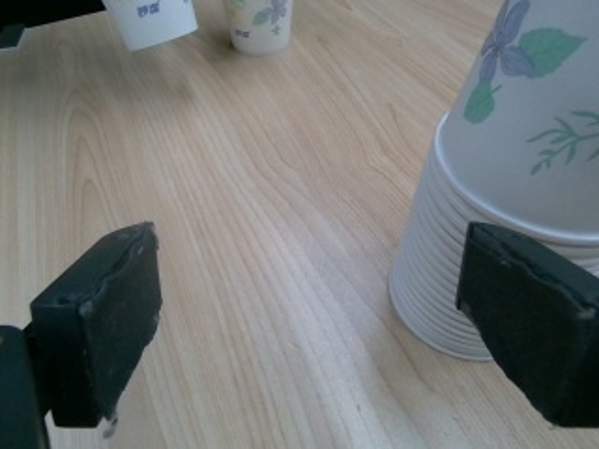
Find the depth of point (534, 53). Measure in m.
0.099 m.
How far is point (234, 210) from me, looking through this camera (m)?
0.251 m.
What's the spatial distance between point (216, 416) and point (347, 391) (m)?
0.059 m.
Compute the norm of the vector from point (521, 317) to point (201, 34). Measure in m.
0.394 m.
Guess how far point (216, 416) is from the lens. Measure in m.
0.178 m.
